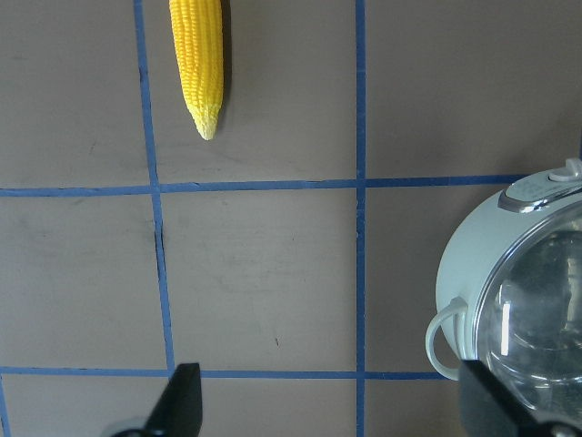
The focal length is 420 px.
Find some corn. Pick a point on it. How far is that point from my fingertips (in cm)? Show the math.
Where the fingertips would meet: pixel (325, 371), depth ≈ 16.0 cm
Corn: pixel (196, 18), depth ≈ 41.7 cm
Forward = object depth − fingertip depth = 41.7 − 16.0 = 25.7 cm
Right of the fingertips ≈ -10.9 cm
Down from the fingertips ≈ -25.6 cm
Total distance = √(forward² + right² + down²) = √(25.7² + (-10.9)² + (-25.6)²) = 37.9 cm
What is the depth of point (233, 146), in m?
0.480
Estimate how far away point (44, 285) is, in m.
0.527
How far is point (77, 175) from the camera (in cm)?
49.8
